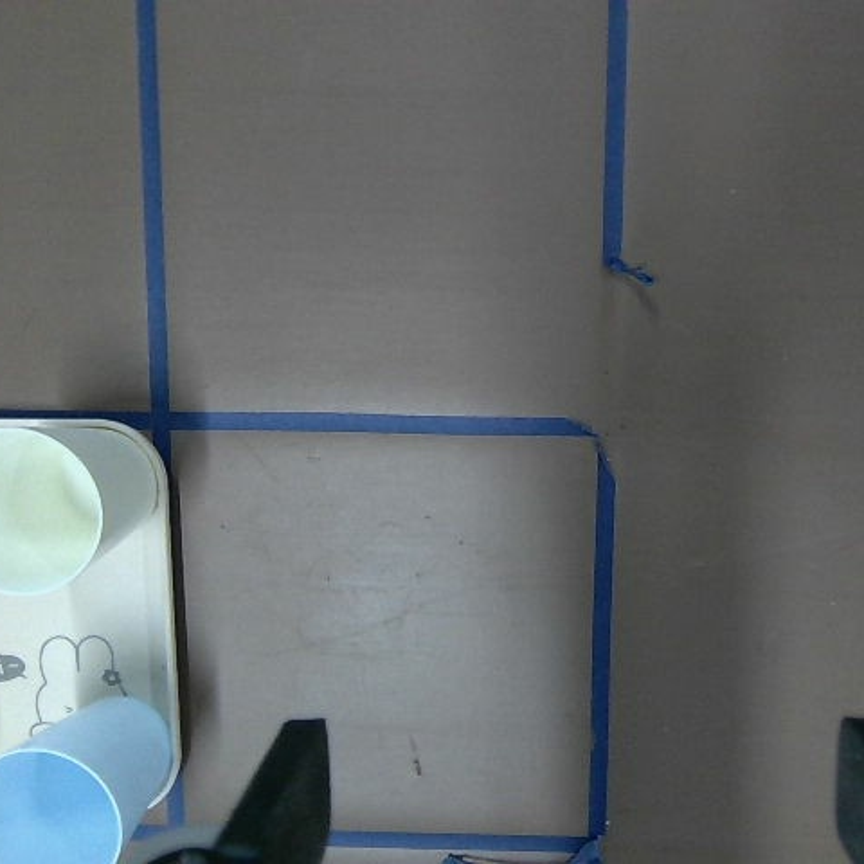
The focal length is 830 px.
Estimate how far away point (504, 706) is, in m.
0.465
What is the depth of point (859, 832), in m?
0.137
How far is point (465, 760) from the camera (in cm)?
46.9
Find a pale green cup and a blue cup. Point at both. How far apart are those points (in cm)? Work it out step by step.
Pale green cup: at (17, 512), depth ≈ 44.0 cm
Blue cup: at (54, 812), depth ≈ 43.6 cm
Difference across the image ≈ 15.9 cm
Depth difference = 44.0 - 43.6 = 0.4 cm
Total distance = √(difference across the image² + depth difference²) = √(15.9² + 0.4²) = 15.9 cm
